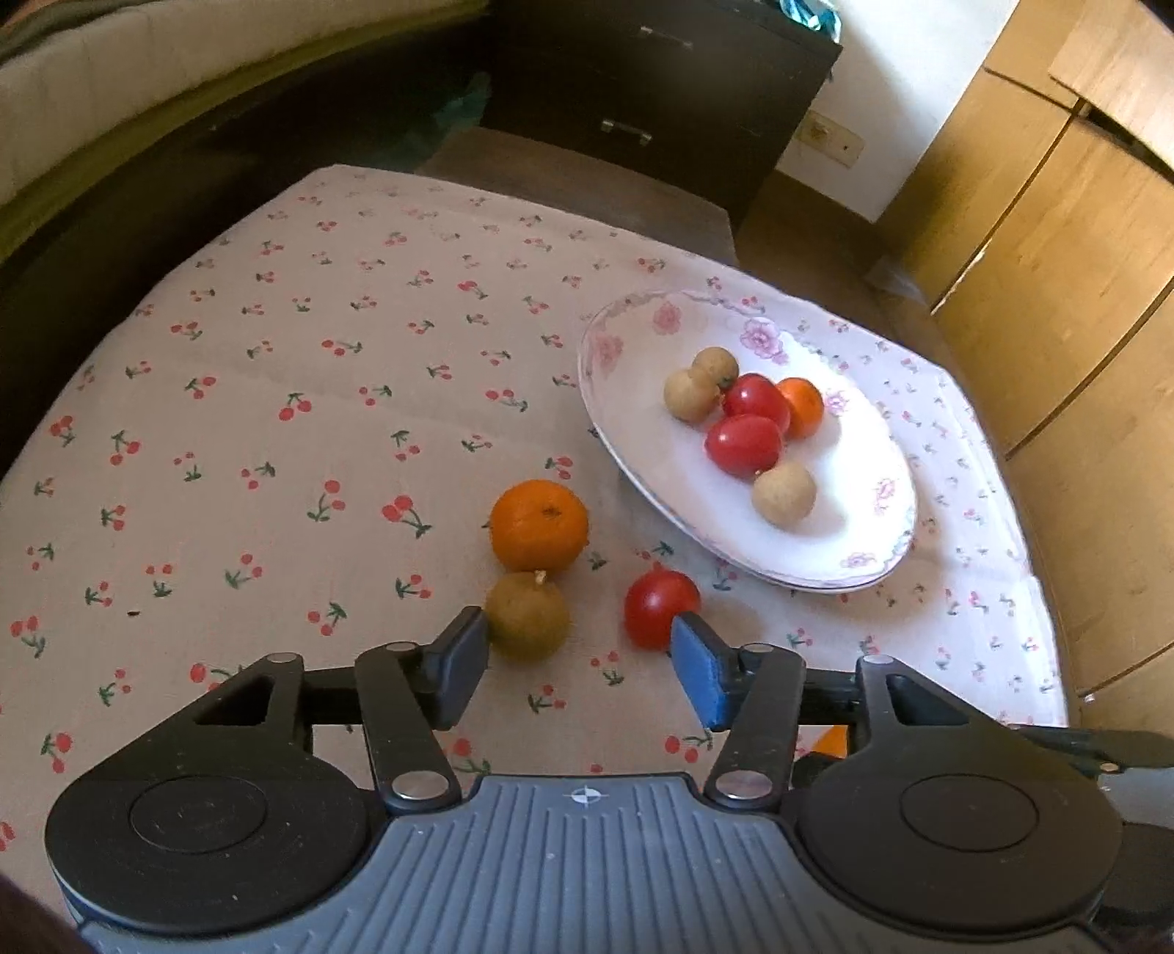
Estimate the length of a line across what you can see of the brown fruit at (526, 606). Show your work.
Real span ≈ 2.9 cm
Edges: (518, 573), (539, 660)
Span in pixels = √((539 − 518)² + (660 − 573)²) = 89 px
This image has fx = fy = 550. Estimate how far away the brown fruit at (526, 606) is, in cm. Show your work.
Distance = focal length × real span ÷ span in pixels = 550 × 2.9 ÷ 89 = 17.9 cm
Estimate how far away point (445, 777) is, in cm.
6.3
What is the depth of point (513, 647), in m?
0.167
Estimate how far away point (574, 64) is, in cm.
72.2
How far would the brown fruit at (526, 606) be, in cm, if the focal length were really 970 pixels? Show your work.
Distance = focal length × real span ÷ span in pixels = 970 × 2.9 ÷ 89 = 31.6 cm
